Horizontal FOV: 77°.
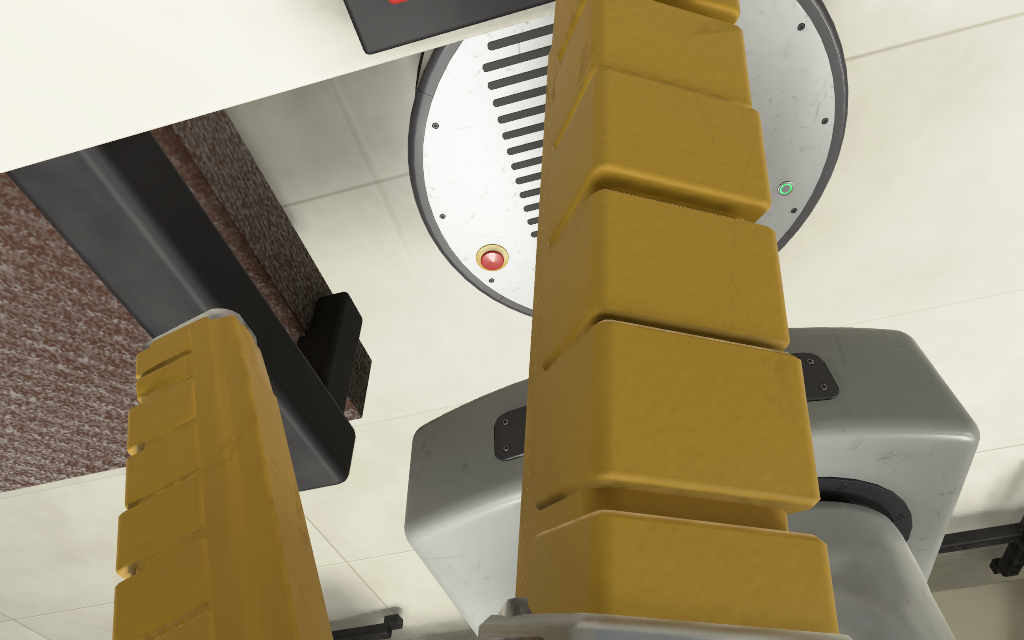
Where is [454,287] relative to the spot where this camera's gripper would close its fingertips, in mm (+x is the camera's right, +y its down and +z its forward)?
(-112, -52, 1138)

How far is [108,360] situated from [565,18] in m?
0.693

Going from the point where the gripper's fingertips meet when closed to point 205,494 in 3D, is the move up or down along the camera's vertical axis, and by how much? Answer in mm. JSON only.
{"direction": "down", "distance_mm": 40}

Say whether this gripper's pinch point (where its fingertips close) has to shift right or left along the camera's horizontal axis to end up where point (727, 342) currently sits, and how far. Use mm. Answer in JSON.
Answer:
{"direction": "right", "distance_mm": 19}

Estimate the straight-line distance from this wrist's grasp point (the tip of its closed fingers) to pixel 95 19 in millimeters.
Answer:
177

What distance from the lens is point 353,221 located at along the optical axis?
116.8 cm

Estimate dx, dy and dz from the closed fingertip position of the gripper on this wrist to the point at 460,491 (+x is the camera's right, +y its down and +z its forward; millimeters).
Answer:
(-25, 106, 209)

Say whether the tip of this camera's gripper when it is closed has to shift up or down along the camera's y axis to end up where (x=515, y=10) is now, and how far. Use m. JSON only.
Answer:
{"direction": "up", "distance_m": 0.080}

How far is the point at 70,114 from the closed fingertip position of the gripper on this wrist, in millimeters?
195

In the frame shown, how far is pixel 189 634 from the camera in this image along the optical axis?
3.30 inches

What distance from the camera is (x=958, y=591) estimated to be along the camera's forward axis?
192.2 cm

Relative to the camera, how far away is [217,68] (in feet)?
0.741

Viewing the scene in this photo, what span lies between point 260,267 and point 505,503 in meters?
0.347

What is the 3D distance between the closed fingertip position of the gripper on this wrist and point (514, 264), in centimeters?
80.1

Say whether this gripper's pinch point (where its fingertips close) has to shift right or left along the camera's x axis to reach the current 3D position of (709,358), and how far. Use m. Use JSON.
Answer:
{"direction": "right", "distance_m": 0.017}

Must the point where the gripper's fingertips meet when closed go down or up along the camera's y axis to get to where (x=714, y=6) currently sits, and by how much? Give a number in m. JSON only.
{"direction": "up", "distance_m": 0.021}

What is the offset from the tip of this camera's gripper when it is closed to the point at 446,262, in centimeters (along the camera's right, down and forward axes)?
(-12.3, -9.8, 109.7)

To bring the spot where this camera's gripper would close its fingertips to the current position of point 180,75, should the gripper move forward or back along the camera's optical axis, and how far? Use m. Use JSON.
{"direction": "forward", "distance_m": 0.086}

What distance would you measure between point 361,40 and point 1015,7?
1.176 metres

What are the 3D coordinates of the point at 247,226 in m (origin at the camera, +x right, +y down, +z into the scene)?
(-0.229, -0.081, 0.555)
